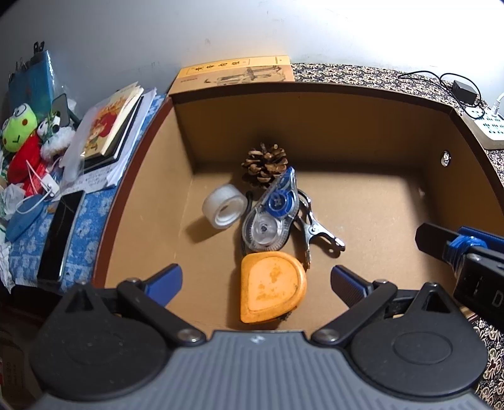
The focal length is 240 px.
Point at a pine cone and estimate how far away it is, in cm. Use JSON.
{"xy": [265, 164], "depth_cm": 24.4}
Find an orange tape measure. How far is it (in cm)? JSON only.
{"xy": [272, 286], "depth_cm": 18.7}
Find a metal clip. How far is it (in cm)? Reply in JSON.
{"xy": [318, 231], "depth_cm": 21.9}
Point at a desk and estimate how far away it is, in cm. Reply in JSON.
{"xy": [82, 220], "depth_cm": 29.1}
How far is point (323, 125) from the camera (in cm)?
23.5
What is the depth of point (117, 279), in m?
0.135
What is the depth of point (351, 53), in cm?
41.8
